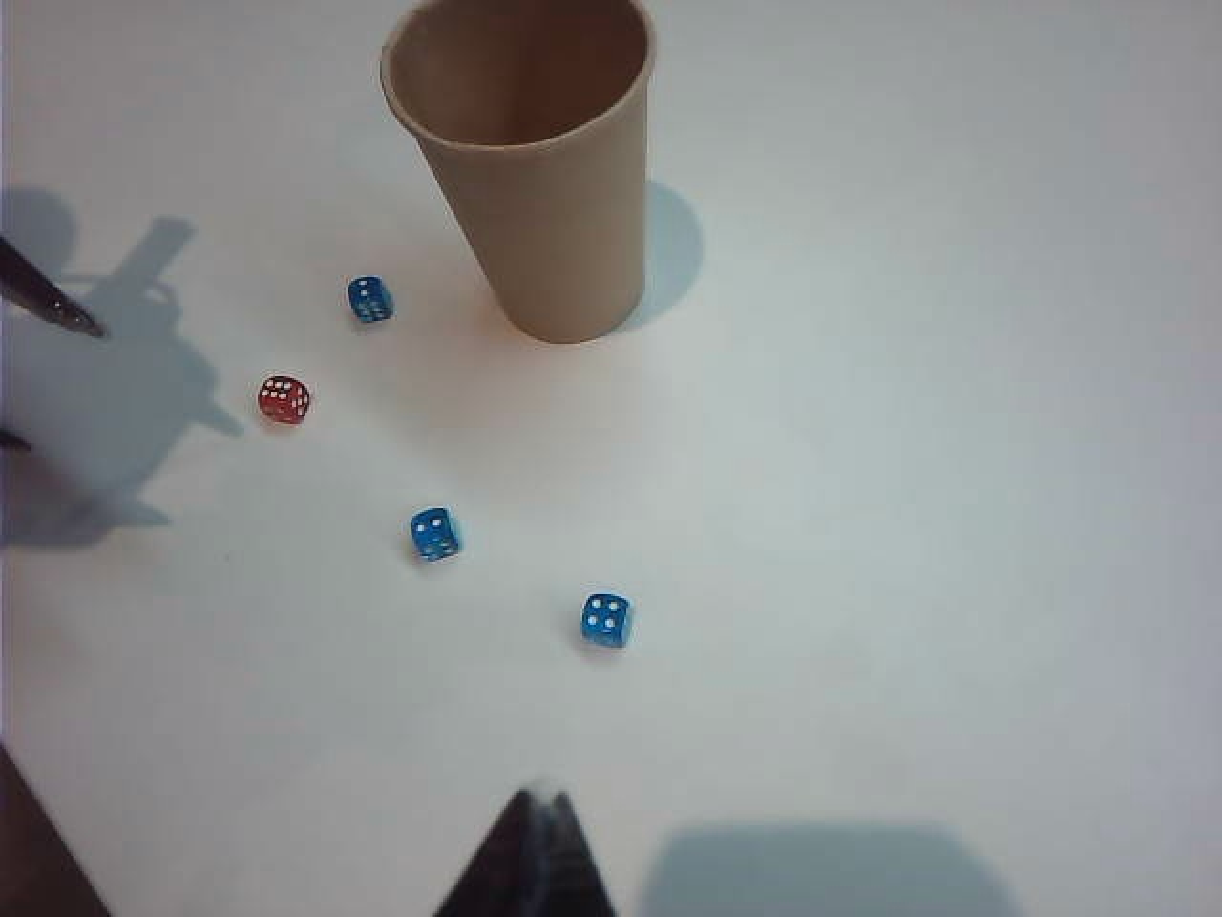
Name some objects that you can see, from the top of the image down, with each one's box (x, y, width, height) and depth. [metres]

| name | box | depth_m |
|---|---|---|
| beige cup | [380, 0, 275, 342] | 0.280 |
| blue die | [348, 275, 45, 48] | 0.305 |
| red die | [258, 376, 53, 48] | 0.287 |
| blue die | [411, 508, 51, 54] | 0.255 |
| blue die | [582, 594, 50, 54] | 0.236 |

